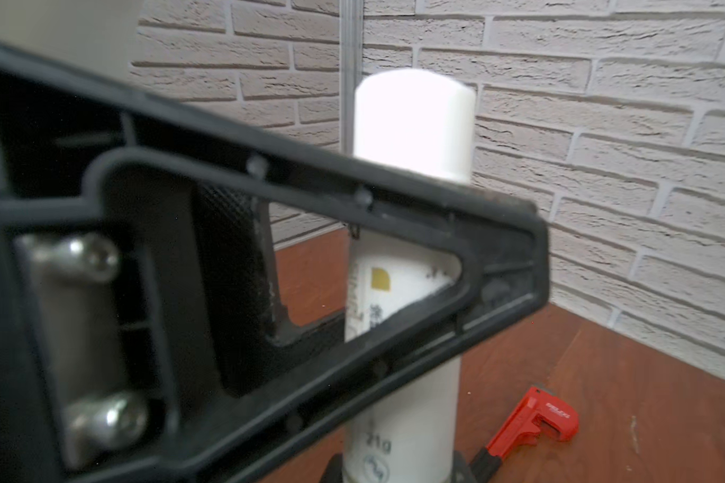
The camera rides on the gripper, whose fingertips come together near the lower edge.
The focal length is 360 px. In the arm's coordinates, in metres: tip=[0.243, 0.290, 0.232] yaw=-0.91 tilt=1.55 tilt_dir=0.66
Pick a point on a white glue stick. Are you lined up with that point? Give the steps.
White glue stick: pixel (410, 123)
Spot straight below the gripper: (390, 472)
Gap right in the picture: about 0.001 m
Gap up in the picture: about 0.006 m
Picture right, in the arm's axes = (cos(yaw), sin(yaw)) = (cos(-0.91), sin(-0.91)) = (0.614, -0.790)
Picture up, in the arm's axes = (-sin(yaw), cos(yaw)) = (0.790, 0.614)
Move = gap right * picture right + gap up * picture up = 0.001 * (0.614, -0.790) + 0.006 * (0.790, 0.614) = (0.005, 0.003) m
New position = tip + move = (0.243, 0.290) + (0.005, 0.003) = (0.248, 0.293) m
Length of the move = sqrt(0.005^2 + 0.003^2) = 0.006 m
Lined up (within 0.02 m)? 0.006 < 0.02, so yes
